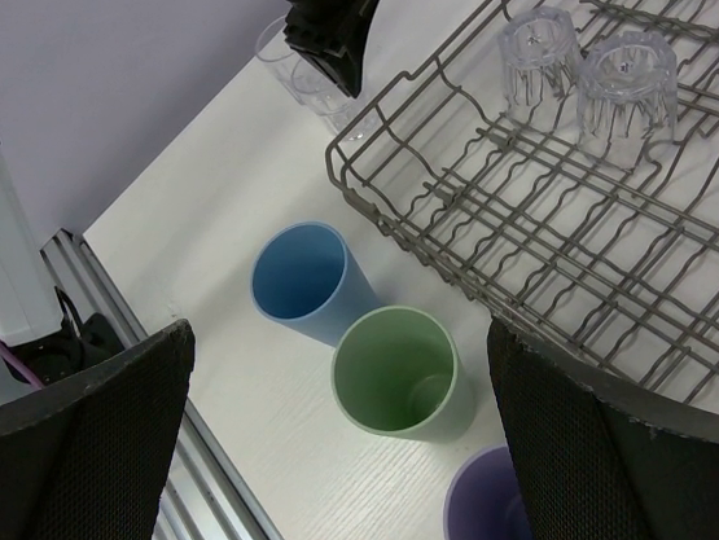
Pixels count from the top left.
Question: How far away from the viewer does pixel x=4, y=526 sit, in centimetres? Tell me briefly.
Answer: Pixel x=4, y=526 is at a depth of 6.7 cm.

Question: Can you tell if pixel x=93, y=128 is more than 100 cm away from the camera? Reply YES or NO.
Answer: NO

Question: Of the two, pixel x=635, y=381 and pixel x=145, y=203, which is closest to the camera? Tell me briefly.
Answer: The nearer to the camera, of pixel x=635, y=381 and pixel x=145, y=203, is pixel x=635, y=381.

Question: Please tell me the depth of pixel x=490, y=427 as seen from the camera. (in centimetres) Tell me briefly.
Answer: The camera sees pixel x=490, y=427 at a depth of 41.3 cm.

